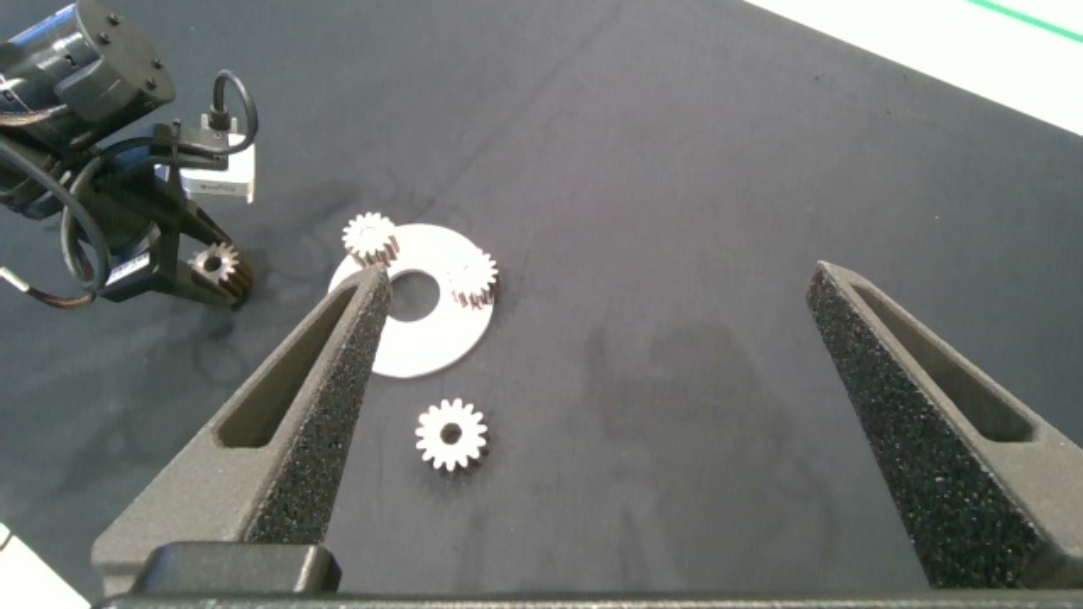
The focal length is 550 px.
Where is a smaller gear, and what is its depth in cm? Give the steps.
Position in the image: (452, 432)
Opposite edges: (451, 403), (451, 471)
Apparent span = 471 − 403 = 68 px
Real span ≈ 5.0 cm
Distance = focal length × real span ÷ apparent span = 550 × 5.0 ÷ 68 = 40.4 cm
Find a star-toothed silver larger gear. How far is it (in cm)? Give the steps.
Position in the image: (220, 263)
Opposite edges: (213, 283), (236, 249)
Apparent span = √((236 − 213)² + (283 − 249)²) = 41 px
Real span ≈ 3.3 cm
Distance = focal length × real span ÷ apparent span = 550 × 3.3 ÷ 41 = 44.3 cm
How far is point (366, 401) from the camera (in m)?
0.43
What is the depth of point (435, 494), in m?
0.40
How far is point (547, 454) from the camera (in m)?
0.41
